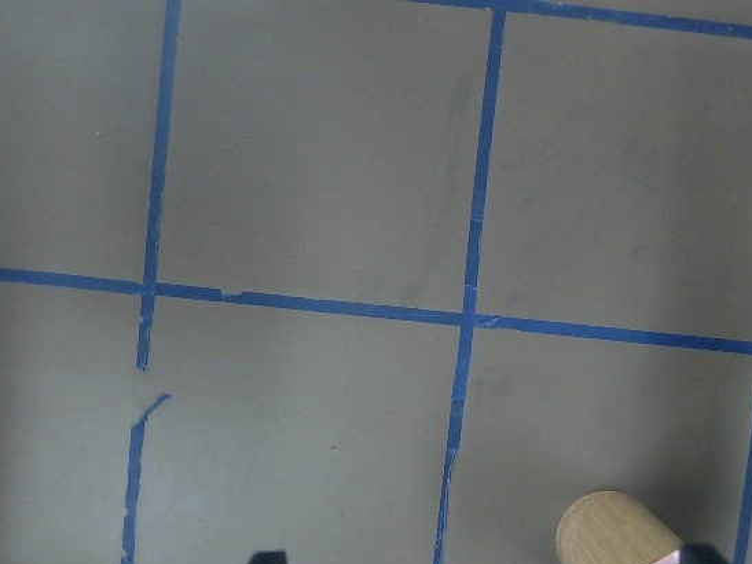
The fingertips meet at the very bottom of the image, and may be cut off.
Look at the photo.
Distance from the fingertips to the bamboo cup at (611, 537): 298mm.
